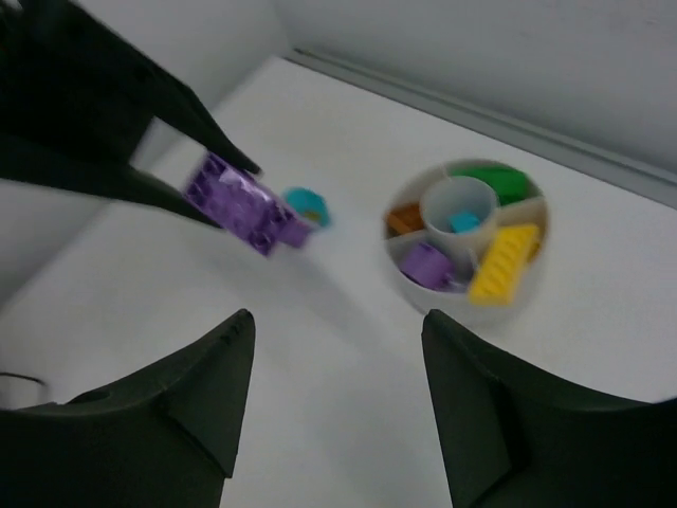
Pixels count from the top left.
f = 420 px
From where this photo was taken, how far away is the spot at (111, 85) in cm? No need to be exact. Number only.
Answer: 20
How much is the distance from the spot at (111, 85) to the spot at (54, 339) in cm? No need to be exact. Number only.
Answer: 57
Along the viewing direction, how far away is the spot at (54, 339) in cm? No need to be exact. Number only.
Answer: 62
